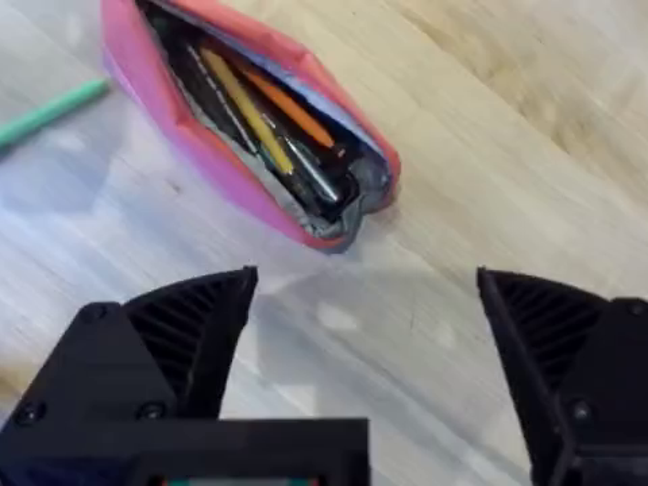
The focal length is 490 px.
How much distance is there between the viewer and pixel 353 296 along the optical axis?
37.5 centimetres

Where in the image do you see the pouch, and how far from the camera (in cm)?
[242, 128], 34.2 cm

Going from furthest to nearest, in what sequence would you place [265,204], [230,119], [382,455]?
[382,455]
[230,119]
[265,204]

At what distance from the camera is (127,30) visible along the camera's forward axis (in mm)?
290

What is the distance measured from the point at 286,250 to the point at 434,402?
162 millimetres

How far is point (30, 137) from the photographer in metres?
0.38

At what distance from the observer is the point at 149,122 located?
37.7cm

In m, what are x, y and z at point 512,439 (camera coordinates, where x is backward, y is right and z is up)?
(-0.375, 0.146, -0.153)

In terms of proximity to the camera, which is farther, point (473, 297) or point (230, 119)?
point (473, 297)

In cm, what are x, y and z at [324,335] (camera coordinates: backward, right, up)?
(-37.5, 0.1, -7.0)

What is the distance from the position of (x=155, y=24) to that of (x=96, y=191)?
0.13 metres

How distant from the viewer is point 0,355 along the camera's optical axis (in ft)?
1.23

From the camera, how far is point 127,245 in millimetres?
376

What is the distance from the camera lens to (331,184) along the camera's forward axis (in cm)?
33.8

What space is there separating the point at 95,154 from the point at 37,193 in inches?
1.97

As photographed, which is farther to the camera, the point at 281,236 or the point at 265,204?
the point at 281,236

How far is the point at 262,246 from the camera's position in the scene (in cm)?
37.6

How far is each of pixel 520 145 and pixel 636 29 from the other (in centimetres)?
13.7
